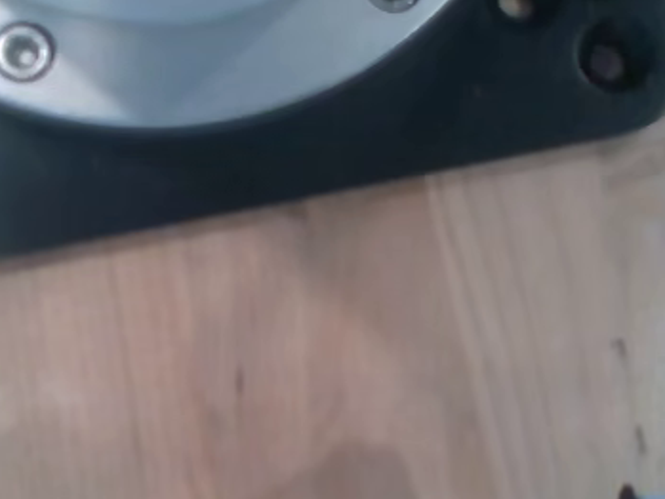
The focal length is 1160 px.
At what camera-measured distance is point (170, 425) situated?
0.587 ft

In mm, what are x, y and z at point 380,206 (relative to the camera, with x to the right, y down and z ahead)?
(8, -7, 184)

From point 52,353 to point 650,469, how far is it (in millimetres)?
95

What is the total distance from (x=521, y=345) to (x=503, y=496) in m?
0.02

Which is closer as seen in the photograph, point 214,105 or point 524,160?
point 214,105

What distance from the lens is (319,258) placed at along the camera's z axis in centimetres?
18.3

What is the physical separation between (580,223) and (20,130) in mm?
88

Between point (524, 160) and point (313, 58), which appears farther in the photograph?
point (524, 160)

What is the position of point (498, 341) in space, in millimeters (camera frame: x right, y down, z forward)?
(26, 15, 185)

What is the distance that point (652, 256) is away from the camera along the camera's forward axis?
188 mm

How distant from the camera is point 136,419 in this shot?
0.585 feet

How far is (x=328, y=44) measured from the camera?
0.15 m

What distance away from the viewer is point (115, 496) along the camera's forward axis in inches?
6.98

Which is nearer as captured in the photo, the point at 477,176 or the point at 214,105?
the point at 214,105

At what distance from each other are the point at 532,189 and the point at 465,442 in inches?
1.63

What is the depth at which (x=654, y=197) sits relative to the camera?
0.619 ft

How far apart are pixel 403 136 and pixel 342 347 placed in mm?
37

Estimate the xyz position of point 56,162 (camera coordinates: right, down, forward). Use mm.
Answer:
(-39, -12, 165)

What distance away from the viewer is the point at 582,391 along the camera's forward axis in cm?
18.6

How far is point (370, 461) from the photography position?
0.596 feet
